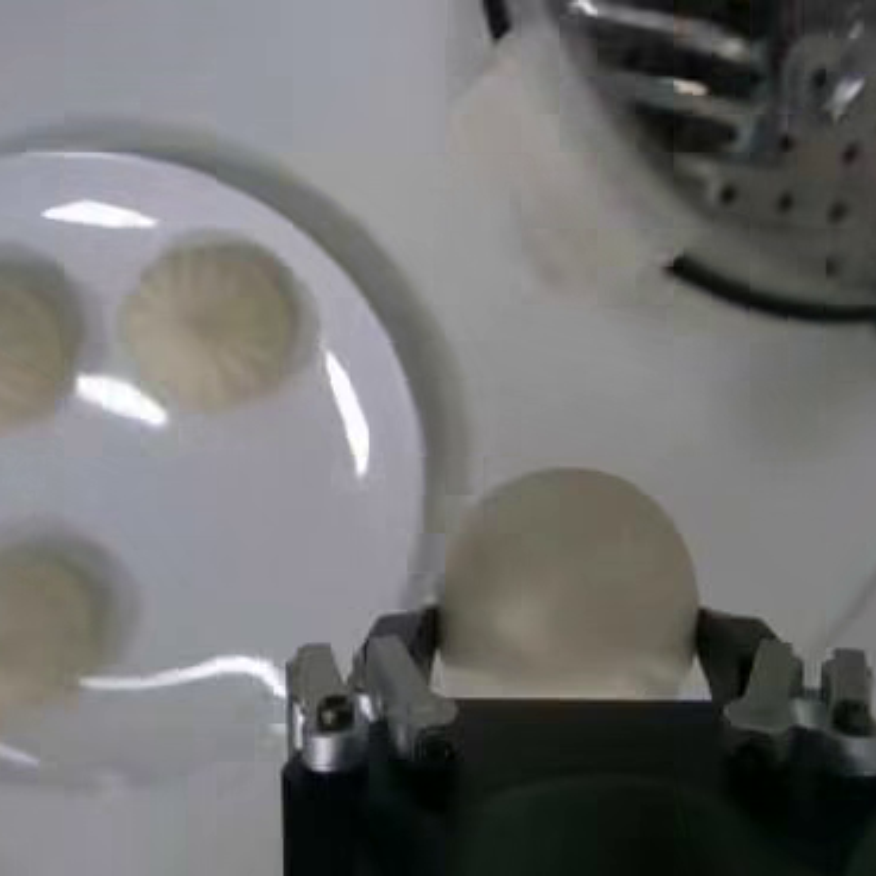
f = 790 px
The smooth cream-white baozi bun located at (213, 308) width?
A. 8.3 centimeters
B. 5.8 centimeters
A. 8.3 centimeters
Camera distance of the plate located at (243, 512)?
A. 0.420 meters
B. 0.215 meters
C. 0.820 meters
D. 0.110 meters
A. 0.420 meters
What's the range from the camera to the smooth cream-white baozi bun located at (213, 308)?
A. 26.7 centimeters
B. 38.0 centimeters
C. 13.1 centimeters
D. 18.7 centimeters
B. 38.0 centimeters
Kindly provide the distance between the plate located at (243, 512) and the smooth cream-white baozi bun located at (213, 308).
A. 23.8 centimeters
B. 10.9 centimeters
B. 10.9 centimeters
